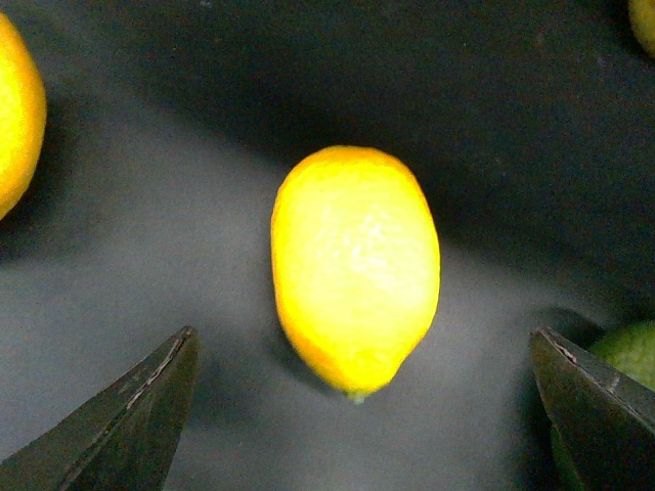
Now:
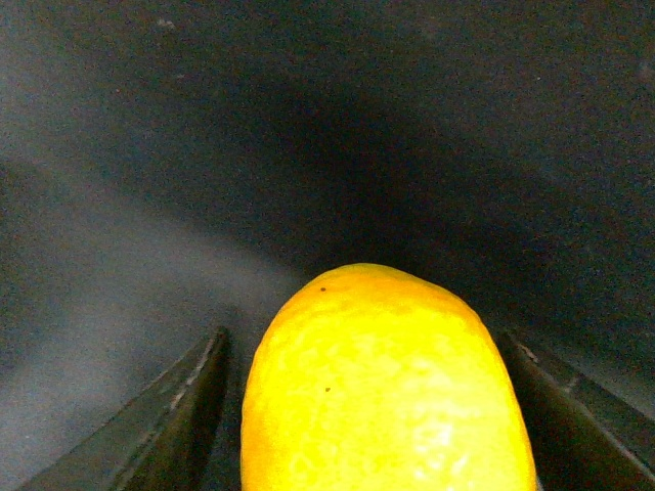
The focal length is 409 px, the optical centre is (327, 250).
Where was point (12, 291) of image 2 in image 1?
[102, 186]
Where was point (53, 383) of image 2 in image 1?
[131, 248]
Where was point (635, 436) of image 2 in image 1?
on the gripper
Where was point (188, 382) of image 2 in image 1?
on the gripper
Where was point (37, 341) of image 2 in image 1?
[119, 220]
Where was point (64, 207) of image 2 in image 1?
[137, 130]
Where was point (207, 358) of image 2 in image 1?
on the gripper
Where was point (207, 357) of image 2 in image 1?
on the gripper
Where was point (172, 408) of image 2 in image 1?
on the gripper
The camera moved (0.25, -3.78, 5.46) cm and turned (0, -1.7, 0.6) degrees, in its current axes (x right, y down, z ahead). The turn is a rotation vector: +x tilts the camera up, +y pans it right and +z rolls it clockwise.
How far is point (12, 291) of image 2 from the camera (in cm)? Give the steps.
In image 1: (102, 186)
Lens distortion: small
Without the rotation = (102, 186) rotated by (0, 1.7, -0.6) degrees = (117, 189)
Disparity in x = 117 - 12 = 105 px
Pixels from centre = 117 - 327 = -210 px
Depth = (focal length * move right - pixels from centre * move ahead) / disparity = (409 * 0.25 - (-210) * 5.46) / 105 = (102.25 - (-1146.6)) / 105 = 1248.85 / 105 = 11.9 cm
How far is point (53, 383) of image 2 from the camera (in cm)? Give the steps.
In image 1: (131, 248)
Lens distortion: small
Without the rotation = (131, 248) rotated by (0, 1.7, -0.6) degrees = (146, 250)
Disparity in y = 250 - 383 = -133 px
Pixels from centre = 250 - 250 = 0 px
Depth = (focal length * move down - pixels from centre * move ahead) / disparity = (409 * (-3.78) - 0 * 5.46) / (-133) = (-1546.02 - 0) / (-133) = -1546.02 / (-133) = 11.6 cm
